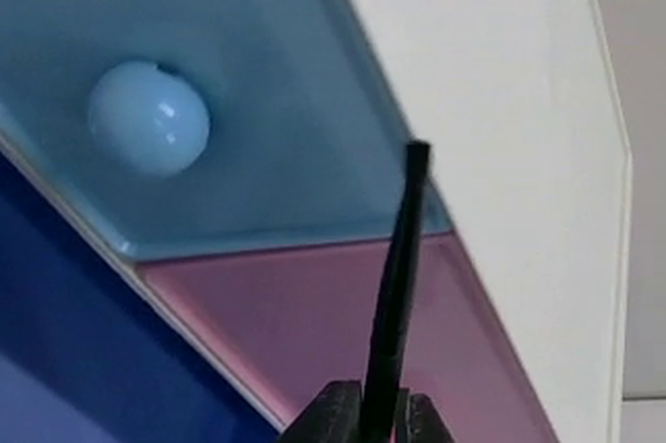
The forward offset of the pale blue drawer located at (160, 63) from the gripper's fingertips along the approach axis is 3.0 centimeters.
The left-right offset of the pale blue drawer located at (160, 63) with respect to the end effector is 3.3 centimeters left.
